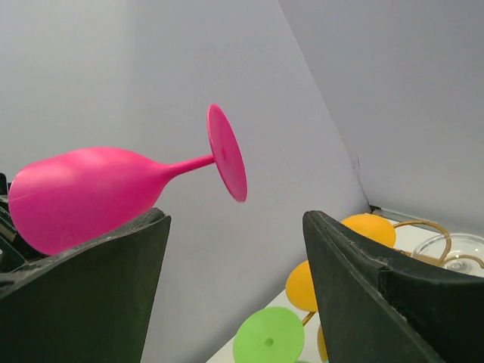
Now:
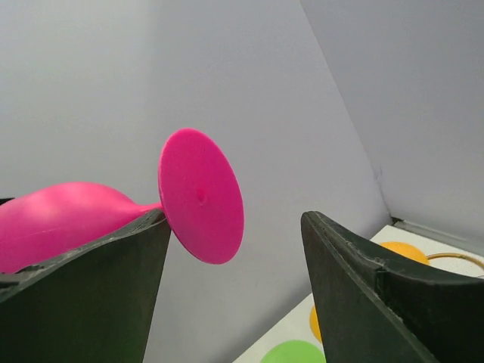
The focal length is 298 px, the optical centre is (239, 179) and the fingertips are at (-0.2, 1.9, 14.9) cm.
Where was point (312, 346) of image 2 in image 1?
[289, 311]
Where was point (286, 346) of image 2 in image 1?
[266, 313]
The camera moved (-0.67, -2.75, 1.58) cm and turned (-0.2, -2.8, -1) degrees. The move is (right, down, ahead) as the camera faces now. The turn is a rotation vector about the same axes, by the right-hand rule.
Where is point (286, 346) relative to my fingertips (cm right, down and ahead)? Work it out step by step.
Match in image 1: (266, 313)
Lens distortion: small
Corrected for the turn = (266, 313) rotated by (0.2, 2.8, 1) degrees = (278, 313)
Disparity in y = 313 - 346 = -33 px
Pixels from centre = 313 - 179 = 134 px
Depth = (focal length * move down - pixels from centre * move ahead) / disparity = (298 * (-2.75) - 134 * 1.58) / (-33) = (-819.5 - 211.72) / (-33) = -1031.22 / (-33) = 31.2 cm
Right of the camera ≈ 5.0 cm
Down from the camera ≈ 17.7 cm
From the fingertips = (right, down, depth) - fingertips = (5.0, 17.7, 31.2) - (-0.2, 1.9, 14.9) = (5.2, 15.8, 16.3) cm
Between the fingers? no
